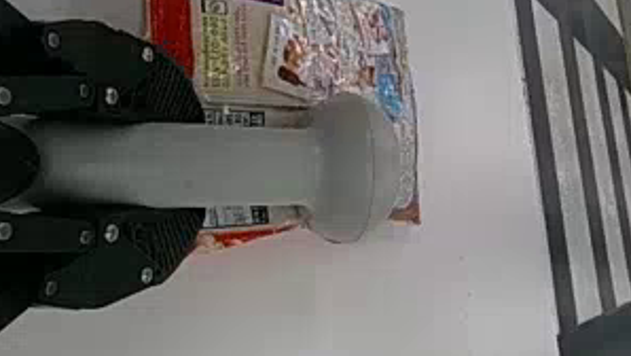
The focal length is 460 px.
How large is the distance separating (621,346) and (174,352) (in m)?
4.015

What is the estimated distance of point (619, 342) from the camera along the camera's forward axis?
3.277m

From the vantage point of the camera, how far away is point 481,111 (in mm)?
523

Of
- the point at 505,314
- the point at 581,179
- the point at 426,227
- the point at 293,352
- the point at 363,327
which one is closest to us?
the point at 293,352

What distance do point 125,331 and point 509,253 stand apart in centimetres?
42.0

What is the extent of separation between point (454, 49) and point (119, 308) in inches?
16.71

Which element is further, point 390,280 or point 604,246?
point 604,246

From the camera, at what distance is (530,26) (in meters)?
2.994

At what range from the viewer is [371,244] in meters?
0.353

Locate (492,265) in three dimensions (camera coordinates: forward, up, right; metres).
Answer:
(0.479, -0.093, 0.188)

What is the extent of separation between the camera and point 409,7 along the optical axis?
1.484 ft

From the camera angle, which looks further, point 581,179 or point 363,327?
point 581,179

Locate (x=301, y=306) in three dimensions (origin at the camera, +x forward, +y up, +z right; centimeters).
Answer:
(29.9, -8.2, -0.8)

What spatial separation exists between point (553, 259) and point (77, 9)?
113.85 inches

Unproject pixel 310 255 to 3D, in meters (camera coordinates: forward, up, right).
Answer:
(0.310, -0.051, -0.003)

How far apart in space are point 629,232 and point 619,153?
2.535ft

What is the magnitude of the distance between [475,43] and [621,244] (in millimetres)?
4118

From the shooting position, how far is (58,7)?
22.3cm

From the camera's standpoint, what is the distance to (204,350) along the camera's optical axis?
0.819 feet

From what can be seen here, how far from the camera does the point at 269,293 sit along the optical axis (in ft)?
0.932

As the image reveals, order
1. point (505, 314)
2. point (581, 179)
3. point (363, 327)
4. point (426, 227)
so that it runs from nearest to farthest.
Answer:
point (363, 327) → point (426, 227) → point (505, 314) → point (581, 179)

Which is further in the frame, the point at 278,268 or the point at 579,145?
the point at 579,145

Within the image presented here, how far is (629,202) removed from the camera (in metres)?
4.265
